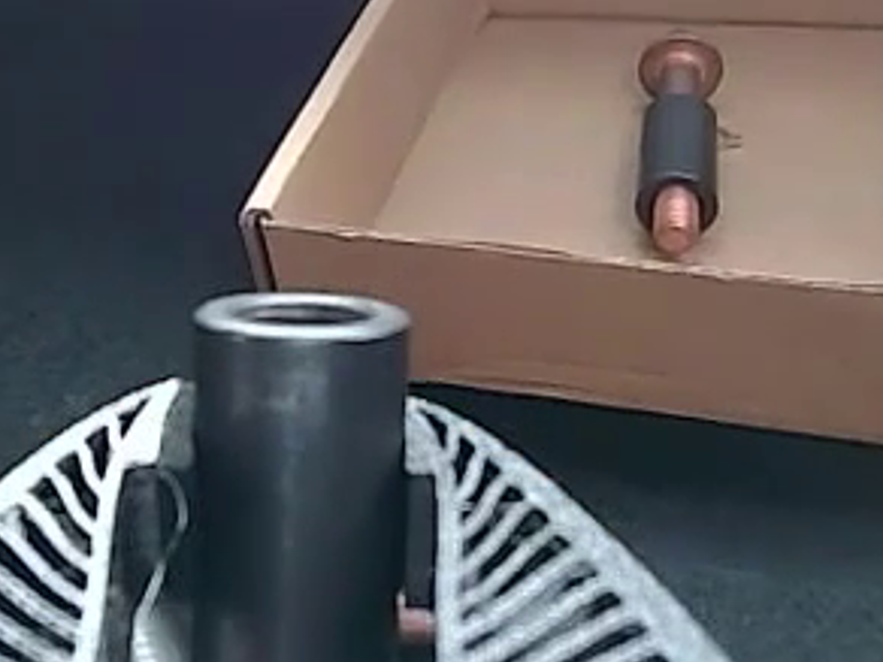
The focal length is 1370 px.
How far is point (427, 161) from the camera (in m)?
0.358
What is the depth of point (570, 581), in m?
0.105
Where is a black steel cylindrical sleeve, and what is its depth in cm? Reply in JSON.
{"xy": [300, 370], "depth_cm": 11.8}
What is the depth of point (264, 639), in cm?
12.1
